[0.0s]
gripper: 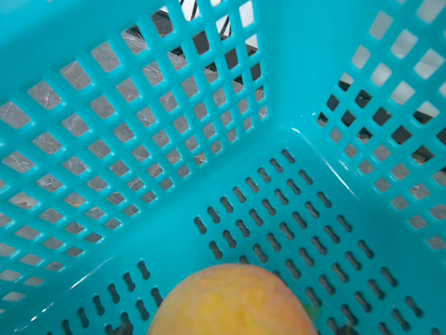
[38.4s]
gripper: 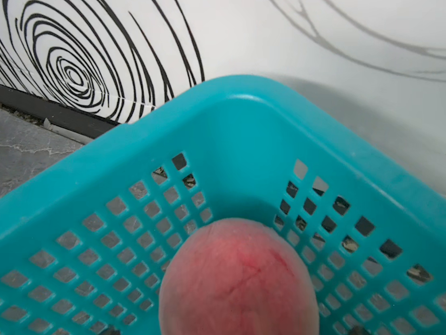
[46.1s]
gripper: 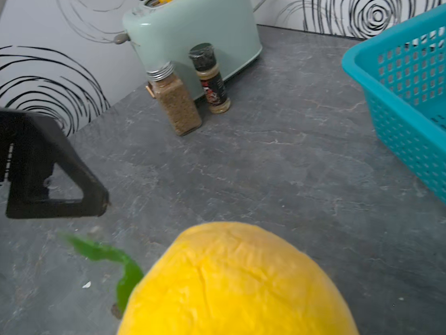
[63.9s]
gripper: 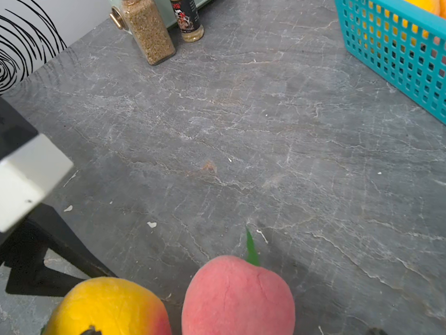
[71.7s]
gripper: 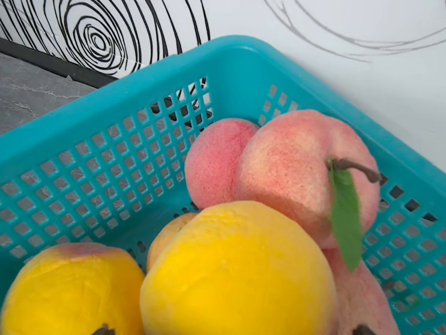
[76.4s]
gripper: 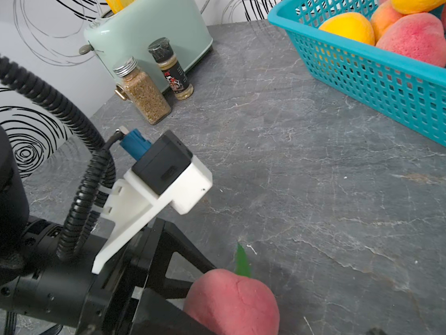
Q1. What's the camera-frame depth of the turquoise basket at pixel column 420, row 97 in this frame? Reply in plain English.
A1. It's roughly 230 mm from the lens.

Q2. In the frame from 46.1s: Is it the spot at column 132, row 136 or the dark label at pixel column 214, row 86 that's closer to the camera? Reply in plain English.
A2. It's the dark label at pixel column 214, row 86.

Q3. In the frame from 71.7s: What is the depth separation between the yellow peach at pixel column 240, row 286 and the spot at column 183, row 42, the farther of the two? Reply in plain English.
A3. Close to 215 mm.

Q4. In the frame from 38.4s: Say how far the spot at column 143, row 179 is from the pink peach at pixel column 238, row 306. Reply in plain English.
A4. The distance is about 62 mm.

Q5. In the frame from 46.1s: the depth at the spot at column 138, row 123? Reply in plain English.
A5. Looks like 553 mm.

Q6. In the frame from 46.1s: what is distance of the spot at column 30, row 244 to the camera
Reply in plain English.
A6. Somewhere near 431 mm.

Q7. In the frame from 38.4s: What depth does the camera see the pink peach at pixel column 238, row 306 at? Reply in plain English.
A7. Approximately 102 mm.

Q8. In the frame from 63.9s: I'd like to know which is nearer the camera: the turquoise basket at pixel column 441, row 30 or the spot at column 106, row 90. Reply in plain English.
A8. The turquoise basket at pixel column 441, row 30 is the nearer one.

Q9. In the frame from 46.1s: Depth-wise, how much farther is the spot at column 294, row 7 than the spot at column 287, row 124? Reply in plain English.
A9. The spot at column 294, row 7 is 202 mm farther back.

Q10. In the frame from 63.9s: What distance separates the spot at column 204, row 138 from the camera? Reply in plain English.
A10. The depth is 334 mm.

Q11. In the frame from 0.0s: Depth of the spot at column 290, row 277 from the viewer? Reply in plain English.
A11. Depth: 138 mm.

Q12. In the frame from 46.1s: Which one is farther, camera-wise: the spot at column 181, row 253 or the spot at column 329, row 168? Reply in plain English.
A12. The spot at column 329, row 168, I'd say.

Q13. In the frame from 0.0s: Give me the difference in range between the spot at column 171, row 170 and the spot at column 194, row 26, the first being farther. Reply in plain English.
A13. That's about 41 mm.

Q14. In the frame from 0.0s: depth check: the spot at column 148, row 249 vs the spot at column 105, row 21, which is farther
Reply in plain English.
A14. The spot at column 148, row 249 is further away.

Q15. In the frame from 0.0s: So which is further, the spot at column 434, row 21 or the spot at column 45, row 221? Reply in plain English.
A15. That would be the spot at column 45, row 221.

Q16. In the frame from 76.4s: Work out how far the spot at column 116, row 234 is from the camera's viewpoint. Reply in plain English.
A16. The spot at column 116, row 234 sits about 180 mm away.

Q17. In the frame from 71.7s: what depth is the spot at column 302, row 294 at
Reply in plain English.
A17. That's 86 mm.

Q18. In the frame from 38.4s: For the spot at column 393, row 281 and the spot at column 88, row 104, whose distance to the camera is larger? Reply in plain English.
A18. I'd go with the spot at column 88, row 104.

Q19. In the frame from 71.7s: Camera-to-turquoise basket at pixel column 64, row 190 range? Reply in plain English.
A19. Estimated at 177 mm.

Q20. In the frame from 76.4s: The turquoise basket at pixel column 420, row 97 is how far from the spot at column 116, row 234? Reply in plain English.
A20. About 267 mm apart.

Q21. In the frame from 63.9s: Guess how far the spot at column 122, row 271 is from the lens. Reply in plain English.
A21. 269 mm or so.

